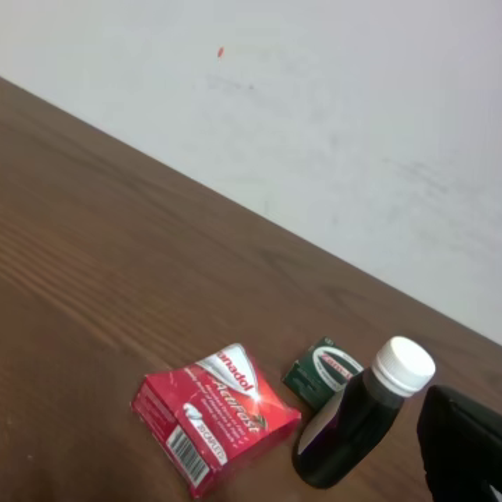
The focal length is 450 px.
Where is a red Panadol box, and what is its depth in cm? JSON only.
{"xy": [208, 405], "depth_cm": 27.2}
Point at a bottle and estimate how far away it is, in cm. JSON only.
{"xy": [350, 424], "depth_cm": 27.4}
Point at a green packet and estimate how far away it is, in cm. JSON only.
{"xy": [325, 368], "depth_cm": 36.2}
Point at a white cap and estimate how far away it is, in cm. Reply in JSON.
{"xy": [403, 367], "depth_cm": 25.6}
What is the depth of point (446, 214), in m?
0.546
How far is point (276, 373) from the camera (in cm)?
37.8
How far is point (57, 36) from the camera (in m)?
0.641
